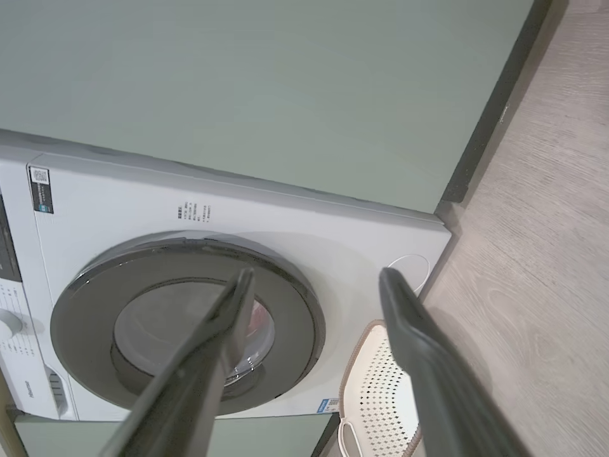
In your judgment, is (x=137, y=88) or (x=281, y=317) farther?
(x=281, y=317)

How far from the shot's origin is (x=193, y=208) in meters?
0.51

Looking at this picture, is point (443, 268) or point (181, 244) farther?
point (443, 268)

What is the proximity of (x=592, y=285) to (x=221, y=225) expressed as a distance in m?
0.56

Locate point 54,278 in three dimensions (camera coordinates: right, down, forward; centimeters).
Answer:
(-42.0, 8.5, 52.1)

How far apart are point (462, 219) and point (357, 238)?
0.839 feet

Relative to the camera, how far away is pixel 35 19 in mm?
382

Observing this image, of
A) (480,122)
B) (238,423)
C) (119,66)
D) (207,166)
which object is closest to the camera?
(119,66)

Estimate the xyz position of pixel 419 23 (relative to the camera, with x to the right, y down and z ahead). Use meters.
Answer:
(0.168, -0.298, 0.463)

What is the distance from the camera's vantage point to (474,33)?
482 mm

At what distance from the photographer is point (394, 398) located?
0.74 m

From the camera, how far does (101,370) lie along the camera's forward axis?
1.963 ft

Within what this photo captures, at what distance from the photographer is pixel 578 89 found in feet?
1.55

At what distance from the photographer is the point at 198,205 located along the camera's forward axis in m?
0.51

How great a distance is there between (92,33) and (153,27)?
0.07 meters

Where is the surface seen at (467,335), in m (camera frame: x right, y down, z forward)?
(0.329, 0.215, 0.592)

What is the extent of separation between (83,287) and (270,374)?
0.43 meters

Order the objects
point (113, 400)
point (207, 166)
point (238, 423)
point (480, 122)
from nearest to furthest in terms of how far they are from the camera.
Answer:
point (207, 166), point (480, 122), point (113, 400), point (238, 423)

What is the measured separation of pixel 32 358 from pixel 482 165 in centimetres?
98.6

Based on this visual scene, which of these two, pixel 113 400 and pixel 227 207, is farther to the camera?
pixel 113 400

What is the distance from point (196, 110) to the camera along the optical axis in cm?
46.1

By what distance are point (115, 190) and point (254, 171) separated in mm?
207

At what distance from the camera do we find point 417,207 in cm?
60.5
